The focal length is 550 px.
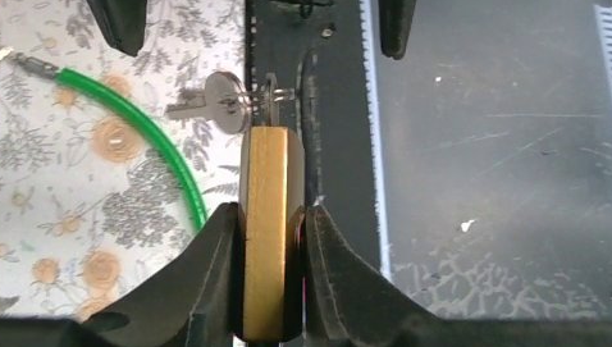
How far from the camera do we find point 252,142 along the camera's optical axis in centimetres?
11.8

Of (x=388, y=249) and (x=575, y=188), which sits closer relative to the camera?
(x=388, y=249)

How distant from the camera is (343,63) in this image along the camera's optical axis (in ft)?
1.783

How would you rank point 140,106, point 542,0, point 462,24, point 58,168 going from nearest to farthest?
1. point 58,168
2. point 140,106
3. point 462,24
4. point 542,0

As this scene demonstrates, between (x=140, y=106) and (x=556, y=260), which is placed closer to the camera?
(x=140, y=106)

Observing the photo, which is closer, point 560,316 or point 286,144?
point 286,144

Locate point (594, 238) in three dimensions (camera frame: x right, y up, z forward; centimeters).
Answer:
(31.6, -7.1, 62.1)

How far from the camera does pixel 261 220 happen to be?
0.115m

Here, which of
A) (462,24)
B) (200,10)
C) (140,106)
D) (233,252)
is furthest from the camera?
(462,24)

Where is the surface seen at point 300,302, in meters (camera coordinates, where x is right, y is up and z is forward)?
(-0.001, -0.028, 0.120)

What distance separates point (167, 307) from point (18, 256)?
0.376m

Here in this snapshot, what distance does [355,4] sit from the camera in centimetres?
56.4

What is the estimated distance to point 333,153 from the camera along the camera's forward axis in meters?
0.517

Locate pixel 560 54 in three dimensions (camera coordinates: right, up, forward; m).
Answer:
(0.305, 0.144, 0.667)

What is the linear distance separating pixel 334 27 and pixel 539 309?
35.0 centimetres

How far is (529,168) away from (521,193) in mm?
32

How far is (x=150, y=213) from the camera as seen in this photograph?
1.453ft

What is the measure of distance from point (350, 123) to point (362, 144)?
0.076 ft

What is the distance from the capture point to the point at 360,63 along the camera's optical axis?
551 millimetres

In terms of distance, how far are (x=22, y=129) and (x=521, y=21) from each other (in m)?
0.554

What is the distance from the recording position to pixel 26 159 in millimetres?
415

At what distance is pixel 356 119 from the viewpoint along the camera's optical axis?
1.755 feet

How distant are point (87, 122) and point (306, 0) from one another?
0.239 meters
